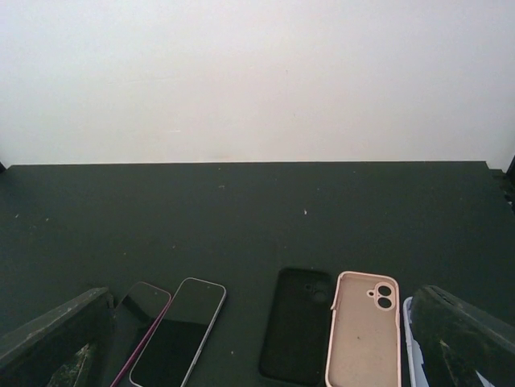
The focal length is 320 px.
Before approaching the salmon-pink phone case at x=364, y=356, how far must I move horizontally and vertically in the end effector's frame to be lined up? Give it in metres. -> 0.118 m right, 0.246 m down
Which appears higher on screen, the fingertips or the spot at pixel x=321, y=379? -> the fingertips
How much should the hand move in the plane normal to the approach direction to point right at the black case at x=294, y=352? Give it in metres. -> 0.041 m right, 0.255 m down
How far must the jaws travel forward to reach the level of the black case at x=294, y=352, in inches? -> approximately 7.0 in
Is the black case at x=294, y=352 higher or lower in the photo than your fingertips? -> lower
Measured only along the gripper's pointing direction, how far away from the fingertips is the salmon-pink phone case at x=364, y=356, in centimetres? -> approximately 16.7 cm
